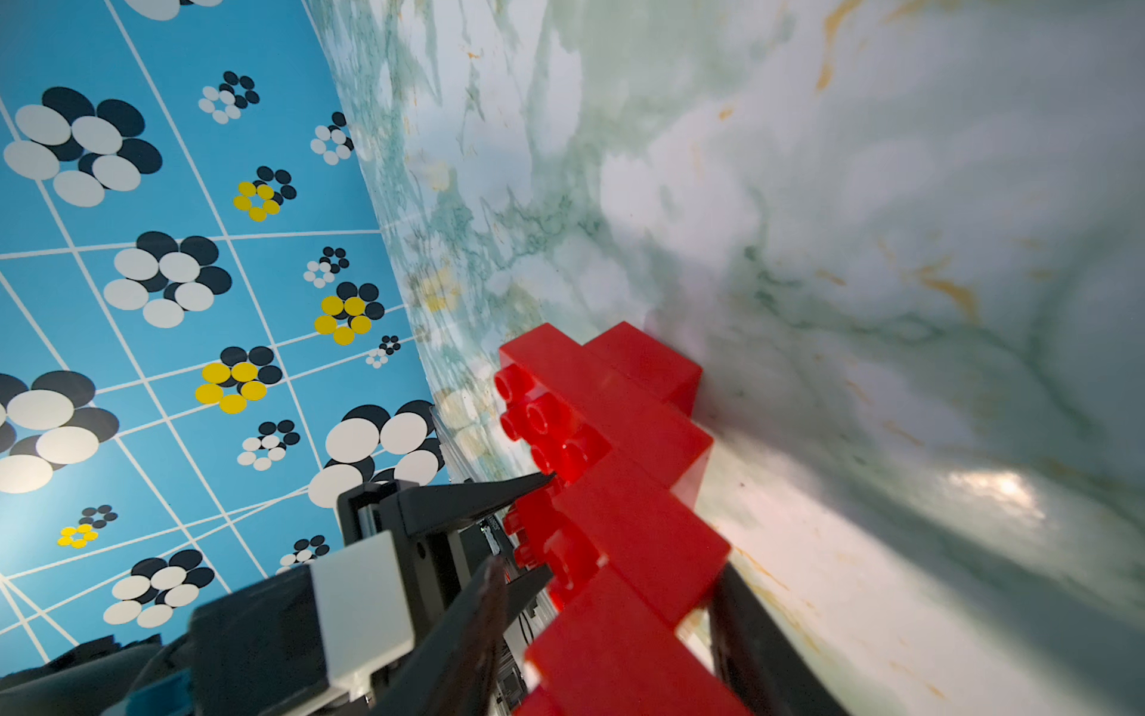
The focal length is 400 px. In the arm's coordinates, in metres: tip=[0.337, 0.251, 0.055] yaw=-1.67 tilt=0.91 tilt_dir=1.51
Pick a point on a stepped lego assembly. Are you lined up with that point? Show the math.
Stepped lego assembly: pixel (633, 435)
Spot straight below the gripper: (722, 483)
Gap right in the image ~ -0.009 m
Gap up in the image ~ 0.025 m
Image right, in the arm's axes = (cos(yaw), sin(yaw)) = (cos(-1.67), sin(-1.67)) = (-0.099, -0.995)
Image up, in the arm's axes = (-sin(yaw), cos(yaw)) = (0.995, -0.099)
Move = gap right * image right + gap up * image up = -0.009 * (-0.099, -0.995) + 0.025 * (0.995, -0.099) = (0.026, 0.006) m
Goal = tip + move = (0.337, 0.251) + (0.026, 0.006) = (0.363, 0.257) m
Length of the move = sqrt(0.026**2 + 0.006**2) = 0.027 m
Lined up (within 0.02 m)? 0.027 >= 0.02, so no
